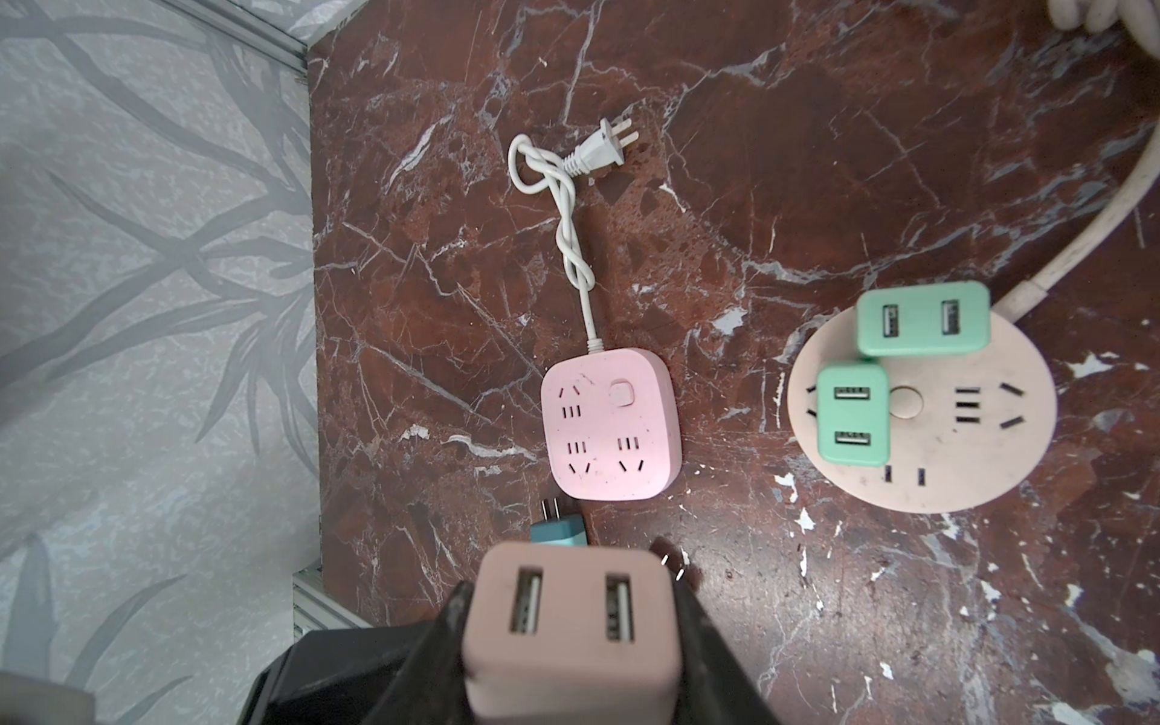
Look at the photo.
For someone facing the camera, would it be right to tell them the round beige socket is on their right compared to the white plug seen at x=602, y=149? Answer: no
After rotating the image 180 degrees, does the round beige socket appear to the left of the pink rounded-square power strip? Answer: yes
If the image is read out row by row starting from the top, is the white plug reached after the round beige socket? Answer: no
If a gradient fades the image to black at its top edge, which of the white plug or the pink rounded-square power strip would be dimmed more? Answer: the white plug
